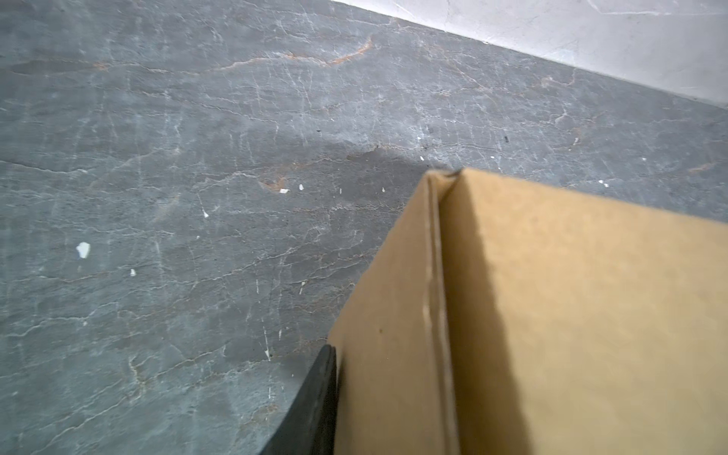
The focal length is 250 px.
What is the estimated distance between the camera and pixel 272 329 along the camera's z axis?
17.0 cm

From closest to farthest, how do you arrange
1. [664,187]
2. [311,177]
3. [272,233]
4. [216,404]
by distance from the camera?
[216,404], [272,233], [311,177], [664,187]

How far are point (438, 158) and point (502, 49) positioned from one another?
9.50 inches

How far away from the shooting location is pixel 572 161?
1.024 ft

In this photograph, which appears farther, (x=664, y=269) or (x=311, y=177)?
(x=311, y=177)

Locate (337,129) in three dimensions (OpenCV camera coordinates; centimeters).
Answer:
(-2.6, -7.8, 24.9)

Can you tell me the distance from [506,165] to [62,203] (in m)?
0.382

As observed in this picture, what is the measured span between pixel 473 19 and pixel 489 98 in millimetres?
146

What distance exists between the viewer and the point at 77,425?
134mm

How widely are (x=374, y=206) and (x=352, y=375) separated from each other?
14.9 centimetres

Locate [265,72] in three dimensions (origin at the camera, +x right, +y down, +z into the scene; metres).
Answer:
(-0.100, -0.135, 0.258)

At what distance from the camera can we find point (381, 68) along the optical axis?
0.983 feet

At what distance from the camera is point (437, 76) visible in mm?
316

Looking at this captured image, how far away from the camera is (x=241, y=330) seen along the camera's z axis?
0.166m

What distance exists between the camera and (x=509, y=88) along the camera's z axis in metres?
0.342

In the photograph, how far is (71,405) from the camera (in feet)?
0.446

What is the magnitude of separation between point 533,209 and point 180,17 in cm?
35.8

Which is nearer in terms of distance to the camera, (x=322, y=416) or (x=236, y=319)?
(x=322, y=416)

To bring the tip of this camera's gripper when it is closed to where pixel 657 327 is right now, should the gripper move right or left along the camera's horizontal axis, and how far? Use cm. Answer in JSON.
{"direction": "right", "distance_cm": 6.1}

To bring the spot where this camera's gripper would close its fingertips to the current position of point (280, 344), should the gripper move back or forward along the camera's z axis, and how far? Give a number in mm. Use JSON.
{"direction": "forward", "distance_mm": 73}

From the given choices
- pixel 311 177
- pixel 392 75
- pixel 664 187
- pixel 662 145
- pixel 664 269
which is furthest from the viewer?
pixel 662 145

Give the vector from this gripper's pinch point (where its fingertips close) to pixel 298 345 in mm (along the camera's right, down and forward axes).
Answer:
(-43, 30, 76)

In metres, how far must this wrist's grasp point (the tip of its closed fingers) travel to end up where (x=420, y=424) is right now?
0.044

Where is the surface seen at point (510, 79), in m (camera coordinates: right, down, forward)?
(0.202, -0.175, 0.351)

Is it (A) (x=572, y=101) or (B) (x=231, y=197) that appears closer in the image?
(B) (x=231, y=197)

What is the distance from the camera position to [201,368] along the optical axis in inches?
6.06

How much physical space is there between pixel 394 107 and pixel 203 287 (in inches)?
9.26
